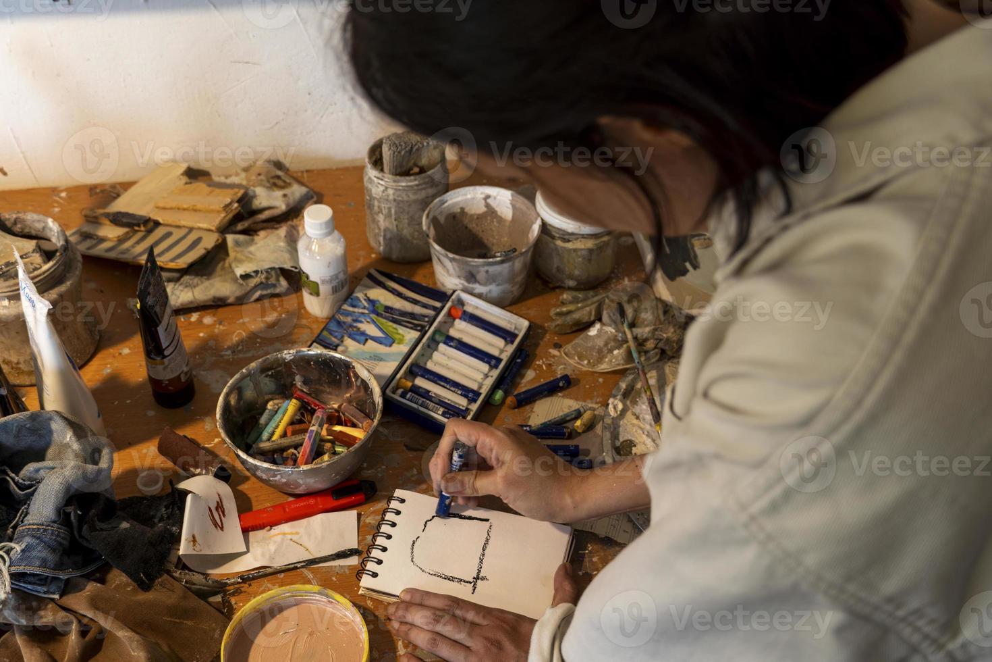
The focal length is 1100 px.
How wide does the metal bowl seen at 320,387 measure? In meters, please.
Something like 0.185 meters.
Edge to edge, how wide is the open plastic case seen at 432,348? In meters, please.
0.106 meters, roughly.
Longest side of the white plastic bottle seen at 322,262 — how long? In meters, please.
0.135 meters or so.
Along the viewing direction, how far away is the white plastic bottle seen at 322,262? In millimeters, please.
Looks like 1310 millimeters.
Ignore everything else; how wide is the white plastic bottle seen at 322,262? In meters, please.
My estimate is 0.057 meters.
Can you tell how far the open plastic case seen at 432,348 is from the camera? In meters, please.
It's about 1.312 meters away.
